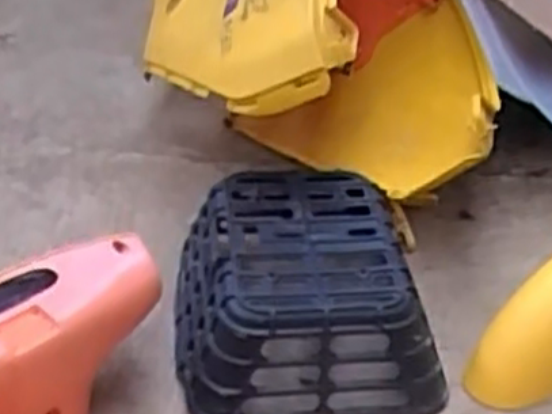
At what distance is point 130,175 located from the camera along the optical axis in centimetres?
138.8

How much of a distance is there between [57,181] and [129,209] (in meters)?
0.120

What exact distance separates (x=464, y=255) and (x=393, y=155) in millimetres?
161

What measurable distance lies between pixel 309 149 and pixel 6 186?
446mm

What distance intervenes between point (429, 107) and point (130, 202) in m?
0.433

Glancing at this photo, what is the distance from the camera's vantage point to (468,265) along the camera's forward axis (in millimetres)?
1189

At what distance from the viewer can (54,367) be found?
0.886 metres

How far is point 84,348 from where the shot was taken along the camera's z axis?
0.922 metres

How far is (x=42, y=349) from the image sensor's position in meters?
0.861

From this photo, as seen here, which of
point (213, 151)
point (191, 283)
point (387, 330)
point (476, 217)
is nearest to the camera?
point (387, 330)

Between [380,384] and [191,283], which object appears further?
[191,283]

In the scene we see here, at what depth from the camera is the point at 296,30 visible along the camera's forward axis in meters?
1.000

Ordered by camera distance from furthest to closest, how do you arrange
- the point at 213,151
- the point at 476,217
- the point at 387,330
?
the point at 213,151, the point at 476,217, the point at 387,330

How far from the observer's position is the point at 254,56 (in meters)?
1.065

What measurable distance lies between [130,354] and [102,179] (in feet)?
1.245

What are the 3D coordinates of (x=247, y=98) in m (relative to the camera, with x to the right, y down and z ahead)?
(-0.031, -0.118, 1.032)

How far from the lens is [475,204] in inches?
48.83

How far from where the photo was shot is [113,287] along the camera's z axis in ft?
3.053

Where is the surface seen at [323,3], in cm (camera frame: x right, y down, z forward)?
(5.1, -21.8, 101.1)

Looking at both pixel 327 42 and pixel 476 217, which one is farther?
pixel 476 217

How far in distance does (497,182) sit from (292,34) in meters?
0.431

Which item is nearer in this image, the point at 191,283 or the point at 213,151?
the point at 191,283

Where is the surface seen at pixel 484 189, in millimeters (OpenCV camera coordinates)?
(283, -24, 1272)
